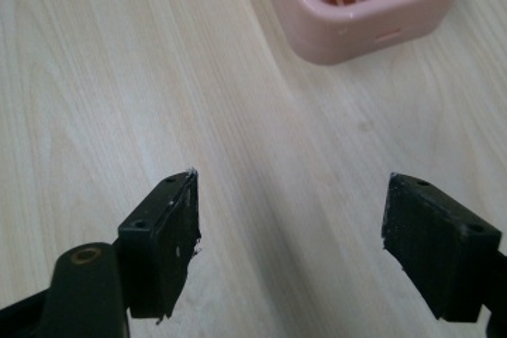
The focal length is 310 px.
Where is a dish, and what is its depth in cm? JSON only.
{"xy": [361, 24], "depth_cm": 13.3}
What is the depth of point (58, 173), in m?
0.15
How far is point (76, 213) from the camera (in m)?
0.15
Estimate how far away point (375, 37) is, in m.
0.15
